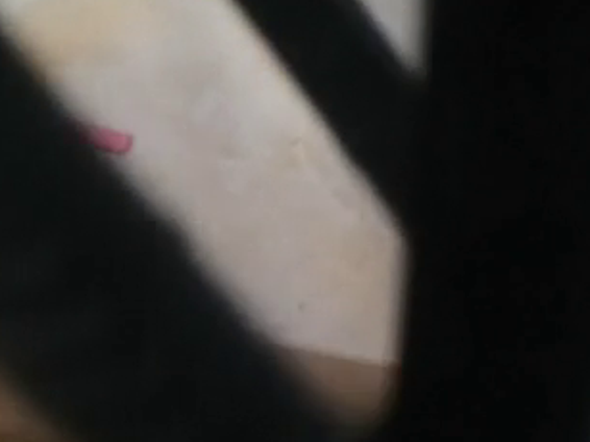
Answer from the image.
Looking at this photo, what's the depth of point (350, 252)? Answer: Close to 7.3 in.
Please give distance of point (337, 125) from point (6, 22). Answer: Roughly 4.4 in.
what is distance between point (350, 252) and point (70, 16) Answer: They're about 2.9 in apart.
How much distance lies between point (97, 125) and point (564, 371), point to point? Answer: Straight line: 6.2 in.
